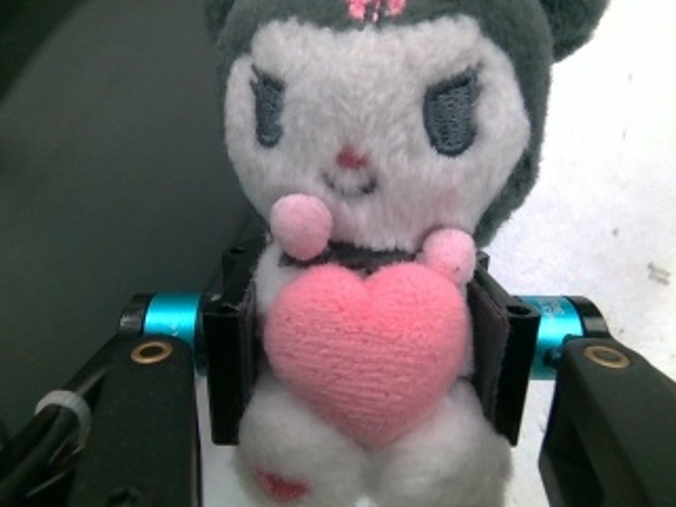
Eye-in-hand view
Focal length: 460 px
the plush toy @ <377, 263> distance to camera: 8 cm.
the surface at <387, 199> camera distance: 8 cm.
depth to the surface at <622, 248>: 18 cm.
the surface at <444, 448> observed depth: 7 cm.
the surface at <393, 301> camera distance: 8 cm.
